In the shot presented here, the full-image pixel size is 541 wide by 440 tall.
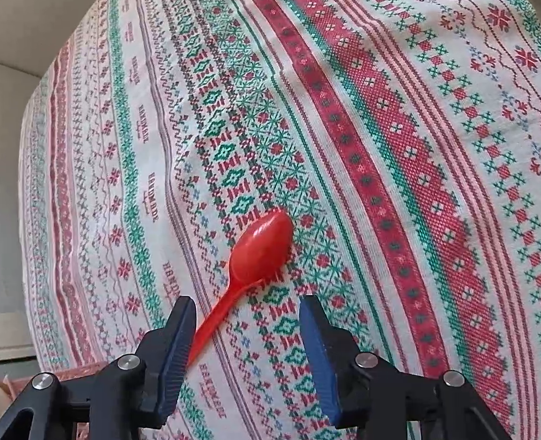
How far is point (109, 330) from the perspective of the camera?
21.9 centimetres

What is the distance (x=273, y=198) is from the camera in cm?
16.5

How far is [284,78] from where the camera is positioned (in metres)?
0.16

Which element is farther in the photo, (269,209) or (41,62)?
(41,62)

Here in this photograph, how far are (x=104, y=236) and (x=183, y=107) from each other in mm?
127

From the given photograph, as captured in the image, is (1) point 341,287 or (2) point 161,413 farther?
(1) point 341,287

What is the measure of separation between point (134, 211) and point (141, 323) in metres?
0.09

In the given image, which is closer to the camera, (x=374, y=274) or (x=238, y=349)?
(x=374, y=274)

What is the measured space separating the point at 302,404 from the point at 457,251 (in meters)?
0.12

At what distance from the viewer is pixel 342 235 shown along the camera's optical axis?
0.14 metres

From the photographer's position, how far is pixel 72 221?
26.7 centimetres

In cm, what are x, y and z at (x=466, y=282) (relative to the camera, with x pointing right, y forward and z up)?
(9.3, 11.8, -2.9)

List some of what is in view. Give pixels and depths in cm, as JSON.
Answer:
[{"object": "red spoon", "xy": [253, 262], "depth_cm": 15.5}, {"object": "counter", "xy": [405, 141], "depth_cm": 13.5}]

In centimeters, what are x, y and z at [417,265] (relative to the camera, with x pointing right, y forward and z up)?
(7.0, 12.9, -2.1)

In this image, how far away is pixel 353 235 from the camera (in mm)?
143

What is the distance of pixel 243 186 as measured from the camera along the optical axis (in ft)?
0.57

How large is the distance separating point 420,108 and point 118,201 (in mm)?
231

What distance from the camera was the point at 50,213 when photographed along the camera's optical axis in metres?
0.29
